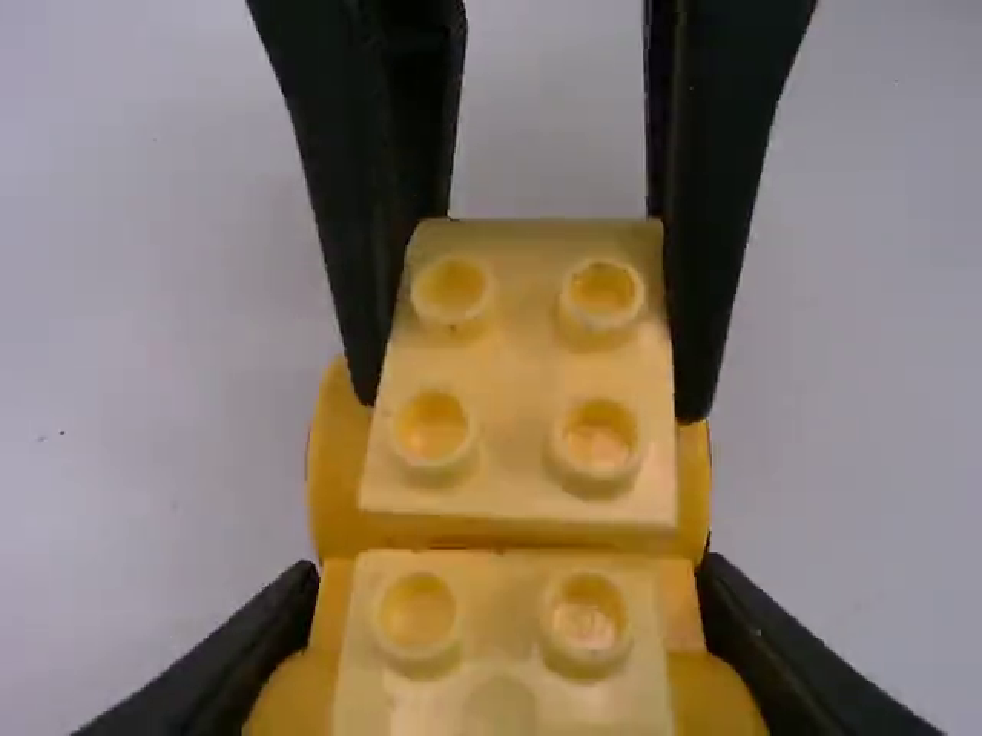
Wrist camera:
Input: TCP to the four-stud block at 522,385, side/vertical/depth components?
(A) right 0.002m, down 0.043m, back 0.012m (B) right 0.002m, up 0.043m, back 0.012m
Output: B
